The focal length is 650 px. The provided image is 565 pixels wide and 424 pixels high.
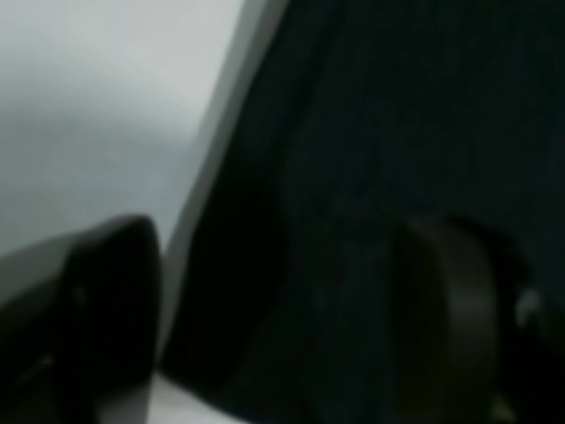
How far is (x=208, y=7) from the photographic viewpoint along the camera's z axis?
0.412 feet

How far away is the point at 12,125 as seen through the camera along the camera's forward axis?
4.12 inches

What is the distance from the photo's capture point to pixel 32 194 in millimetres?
104

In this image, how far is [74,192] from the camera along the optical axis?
0.107 meters

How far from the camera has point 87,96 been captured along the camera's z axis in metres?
0.111

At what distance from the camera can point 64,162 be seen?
0.351 ft
